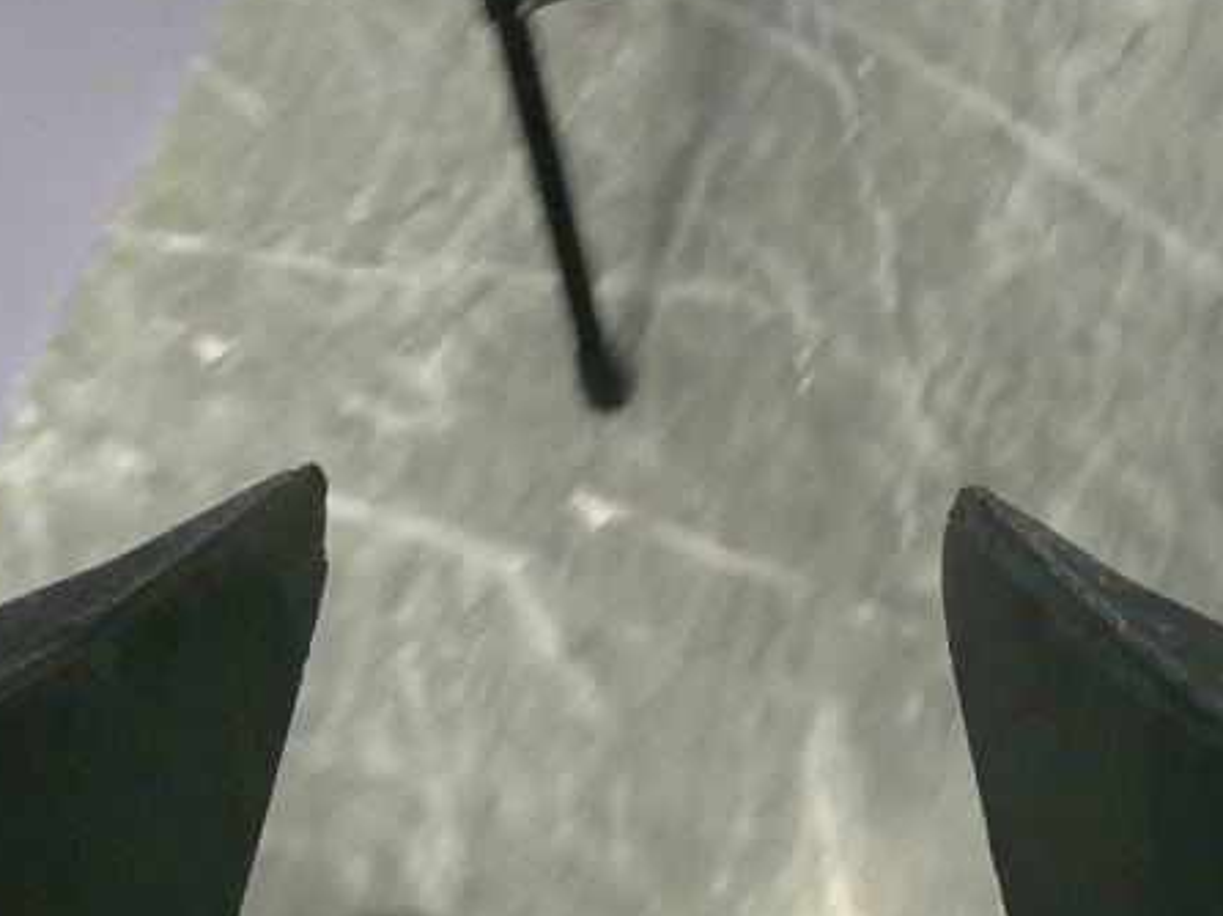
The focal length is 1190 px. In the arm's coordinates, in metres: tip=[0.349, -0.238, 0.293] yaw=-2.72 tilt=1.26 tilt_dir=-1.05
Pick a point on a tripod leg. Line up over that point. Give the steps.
Tripod leg: at (607, 382)
Where the gripper would land: (905, 690)
Offset right in the picture ~ -0.101 m
Offset up in the picture ~ 0.111 m
Picture right, in the arm's axes = (cos(yaw), sin(yaw)) = (cos(-2.72), sin(-2.72)) = (-0.912, -0.409)
Picture up, in the arm's axes = (-sin(yaw), cos(yaw)) = (0.409, -0.912)
Move = offset right * picture right + offset up * picture up = -0.101 * (-0.912, -0.409) + 0.111 * (0.409, -0.912) = (0.138, -0.060) m
Goal = tip + move = (0.349, -0.238) + (0.138, -0.060) = (0.487, -0.298) m
Distance to move = sqrt(0.138**2 + (-0.060)**2) = 0.150 m
Lined up to begin with (within 0.02 m)? 0.150 >= 0.02, so no
